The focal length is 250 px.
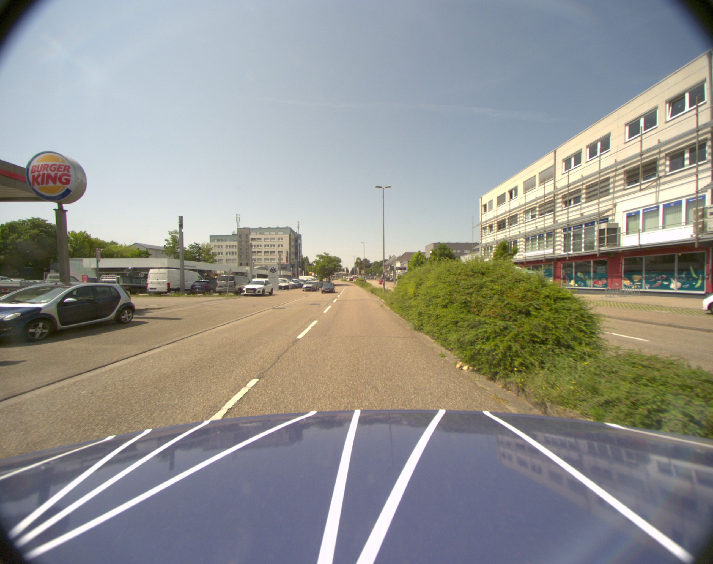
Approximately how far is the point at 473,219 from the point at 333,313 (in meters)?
34.0

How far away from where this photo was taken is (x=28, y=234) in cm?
5454

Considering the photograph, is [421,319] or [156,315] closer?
[421,319]

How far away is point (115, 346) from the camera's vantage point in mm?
6757

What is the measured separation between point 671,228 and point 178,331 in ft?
90.8

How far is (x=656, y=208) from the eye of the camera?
16.6 metres

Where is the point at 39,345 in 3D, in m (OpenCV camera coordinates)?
(-8.24, 1.56, 6.48)

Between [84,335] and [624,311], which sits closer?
[84,335]

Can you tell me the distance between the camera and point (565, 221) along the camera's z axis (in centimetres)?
2287

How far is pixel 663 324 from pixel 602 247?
13.0 metres

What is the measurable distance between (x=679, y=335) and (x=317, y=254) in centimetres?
7221

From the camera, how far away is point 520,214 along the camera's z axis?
29931mm

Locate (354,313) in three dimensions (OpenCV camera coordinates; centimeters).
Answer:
(-17, 145, 1275)

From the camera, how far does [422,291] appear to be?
7152mm

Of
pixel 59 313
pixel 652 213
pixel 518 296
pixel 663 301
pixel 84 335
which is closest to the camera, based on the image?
pixel 518 296

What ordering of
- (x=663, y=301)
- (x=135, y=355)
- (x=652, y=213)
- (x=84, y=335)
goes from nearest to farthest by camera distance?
(x=135, y=355), (x=84, y=335), (x=663, y=301), (x=652, y=213)

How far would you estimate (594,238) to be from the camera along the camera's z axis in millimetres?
19619

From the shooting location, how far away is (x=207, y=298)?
2146cm

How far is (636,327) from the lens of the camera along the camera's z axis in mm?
9090

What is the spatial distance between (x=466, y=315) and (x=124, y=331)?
10493 mm

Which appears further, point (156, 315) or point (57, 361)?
point (156, 315)

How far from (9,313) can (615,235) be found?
3088 centimetres

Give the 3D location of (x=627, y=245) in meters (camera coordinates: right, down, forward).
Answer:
(19.81, -2.90, 18.40)
